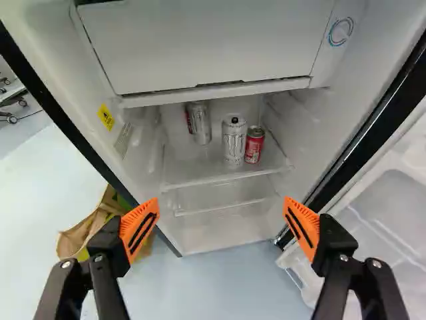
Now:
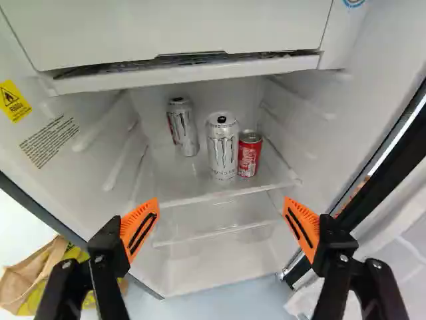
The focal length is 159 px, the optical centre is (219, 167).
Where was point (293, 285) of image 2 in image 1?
[284, 248]
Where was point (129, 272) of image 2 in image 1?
[163, 232]
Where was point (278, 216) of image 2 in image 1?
[275, 194]
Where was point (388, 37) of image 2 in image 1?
[357, 72]
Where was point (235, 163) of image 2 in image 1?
[243, 152]
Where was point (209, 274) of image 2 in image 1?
[217, 239]
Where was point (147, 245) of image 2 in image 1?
[172, 214]
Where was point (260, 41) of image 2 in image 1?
[267, 73]
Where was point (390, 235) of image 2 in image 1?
[342, 205]
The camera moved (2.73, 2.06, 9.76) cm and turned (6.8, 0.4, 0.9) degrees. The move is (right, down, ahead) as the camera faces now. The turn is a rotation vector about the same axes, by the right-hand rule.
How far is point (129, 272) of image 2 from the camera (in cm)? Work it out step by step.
Match in image 1: (163, 232)
Lens distortion: small
With the camera's turn undone = (163, 232) rotated by (-6.8, -0.4, -0.9) degrees = (160, 256)
Shift in x = 160 - 129 = 31 px
Pixels from centre = 160 - 219 = -59 px
Depth = (focal length · move right - pixels from centre · move ahead) / shift = (159 · 2.73 - (-59) · 9.76) / 31 = (434.07 - (-575.84)) / 31 = 1009.91 / 31 = 32.6 cm
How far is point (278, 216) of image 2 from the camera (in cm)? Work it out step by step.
Match in image 1: (275, 194)
Lens distortion: small
With the camera's turn undone = (275, 194) rotated by (-6.8, -0.4, -0.9) degrees = (276, 213)
Shift in y = 213 - 216 = -3 px, too small to triangulate
Depth by eye ≈ 50.3 cm
